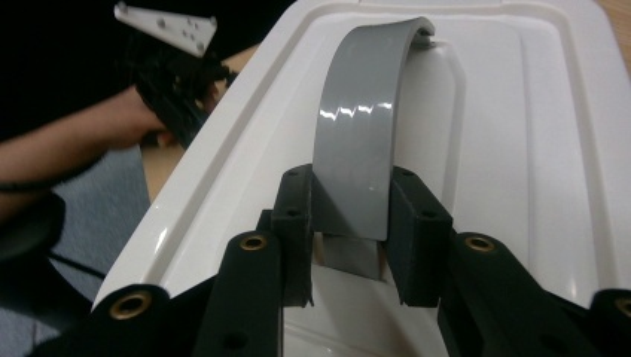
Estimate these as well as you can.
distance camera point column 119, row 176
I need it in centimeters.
130.5 cm
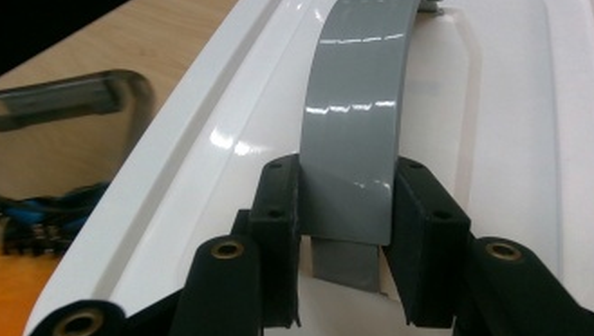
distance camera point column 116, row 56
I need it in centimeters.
51.5 cm
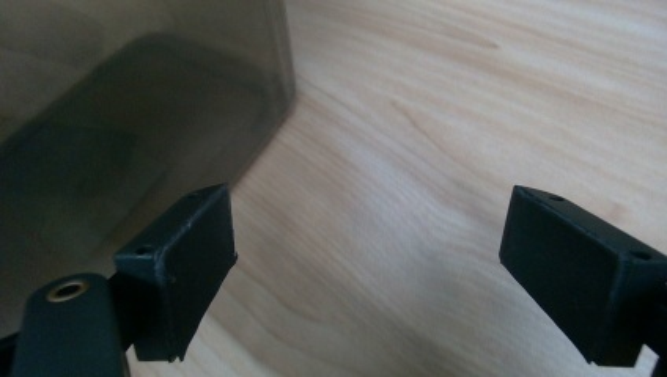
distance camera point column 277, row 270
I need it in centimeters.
12.7 cm
